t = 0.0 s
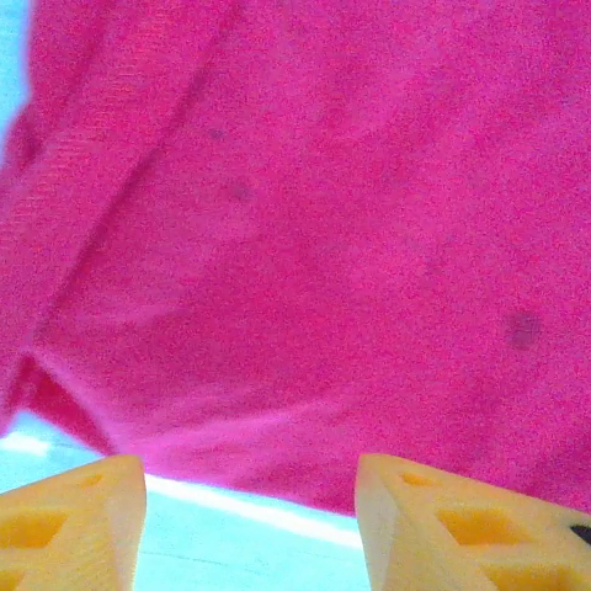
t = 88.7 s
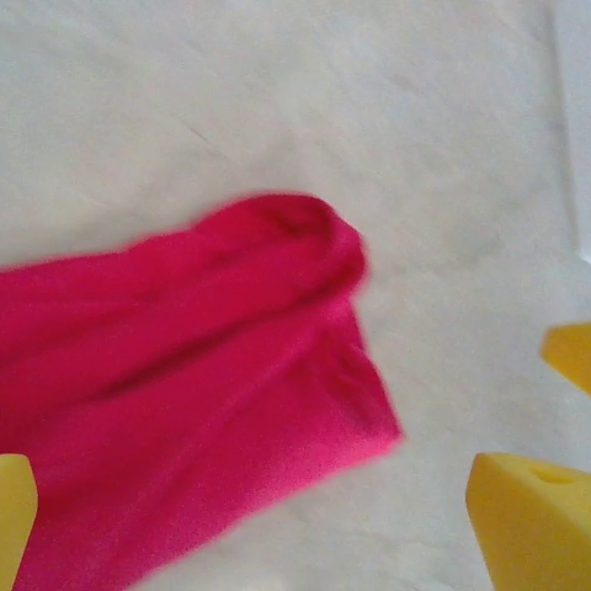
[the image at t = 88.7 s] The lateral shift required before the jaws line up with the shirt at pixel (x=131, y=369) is six centimetres left.
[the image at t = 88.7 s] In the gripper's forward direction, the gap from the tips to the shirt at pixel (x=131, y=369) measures thirteen centimetres.
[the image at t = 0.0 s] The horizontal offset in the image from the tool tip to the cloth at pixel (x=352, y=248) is three centimetres right.
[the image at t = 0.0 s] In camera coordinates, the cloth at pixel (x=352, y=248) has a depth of sixteen centimetres.
